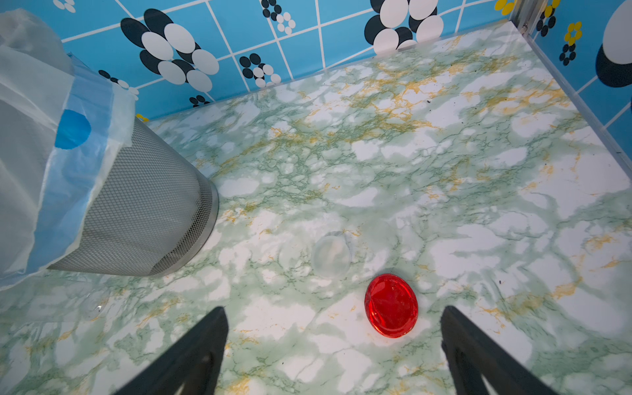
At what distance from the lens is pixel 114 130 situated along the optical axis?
187 millimetres

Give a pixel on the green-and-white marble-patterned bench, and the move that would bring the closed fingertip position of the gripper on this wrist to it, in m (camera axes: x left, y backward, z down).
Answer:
[479, 171], offset (-0.219, -0.227, -0.080)

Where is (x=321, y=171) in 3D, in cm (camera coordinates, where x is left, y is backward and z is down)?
(1.2, -38.5, -3.6)

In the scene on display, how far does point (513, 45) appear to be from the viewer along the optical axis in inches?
16.37

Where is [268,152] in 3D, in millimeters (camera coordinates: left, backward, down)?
(117, -432, -74)

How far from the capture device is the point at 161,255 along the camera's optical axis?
328 mm

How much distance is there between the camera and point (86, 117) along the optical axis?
0.176 m

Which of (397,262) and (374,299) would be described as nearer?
(374,299)

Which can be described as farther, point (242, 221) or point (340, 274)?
point (242, 221)

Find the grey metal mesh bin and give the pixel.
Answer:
(146, 212)

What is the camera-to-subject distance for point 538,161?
0.310m

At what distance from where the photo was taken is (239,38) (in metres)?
0.474

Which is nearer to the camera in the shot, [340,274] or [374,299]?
[374,299]

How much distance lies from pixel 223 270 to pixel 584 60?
0.672 m

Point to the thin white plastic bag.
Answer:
(31, 137)

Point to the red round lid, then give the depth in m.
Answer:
[391,304], 0.263 m

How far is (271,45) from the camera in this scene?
0.488 m

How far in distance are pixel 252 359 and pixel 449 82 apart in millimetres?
519

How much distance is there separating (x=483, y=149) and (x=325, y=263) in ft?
0.936

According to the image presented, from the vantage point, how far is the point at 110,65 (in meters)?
0.500

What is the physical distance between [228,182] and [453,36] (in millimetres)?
558
